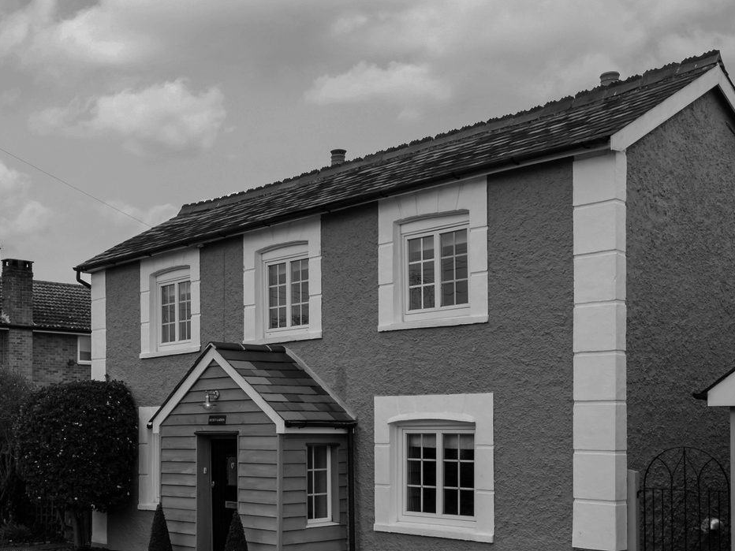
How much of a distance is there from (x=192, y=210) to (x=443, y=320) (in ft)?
25.7

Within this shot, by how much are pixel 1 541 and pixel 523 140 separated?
39.6 ft

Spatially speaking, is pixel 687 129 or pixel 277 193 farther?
pixel 277 193

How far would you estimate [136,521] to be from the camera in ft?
60.1

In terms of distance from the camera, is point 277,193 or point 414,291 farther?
point 277,193

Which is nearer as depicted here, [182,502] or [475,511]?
[475,511]

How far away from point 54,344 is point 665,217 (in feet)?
70.8

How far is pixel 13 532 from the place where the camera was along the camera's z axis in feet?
64.9

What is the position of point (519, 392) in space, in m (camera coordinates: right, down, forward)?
(1.75, 1.37, 13.36)

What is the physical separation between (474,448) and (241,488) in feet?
11.1

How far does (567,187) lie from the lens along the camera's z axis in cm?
1317

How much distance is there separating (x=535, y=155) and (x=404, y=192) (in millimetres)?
2060

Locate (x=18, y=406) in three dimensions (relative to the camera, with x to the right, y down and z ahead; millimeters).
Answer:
(-6471, 2445, 19877)

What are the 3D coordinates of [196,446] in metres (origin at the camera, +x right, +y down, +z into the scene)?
(-2.52, 2.54, 16.19)

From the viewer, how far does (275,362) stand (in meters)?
16.0

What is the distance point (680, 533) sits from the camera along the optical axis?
13696 mm

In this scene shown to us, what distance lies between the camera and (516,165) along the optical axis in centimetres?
1347

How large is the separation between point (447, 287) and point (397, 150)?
3.69 meters

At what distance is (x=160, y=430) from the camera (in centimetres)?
1694

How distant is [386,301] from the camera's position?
14.8 metres

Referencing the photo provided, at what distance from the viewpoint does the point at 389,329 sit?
14.7m
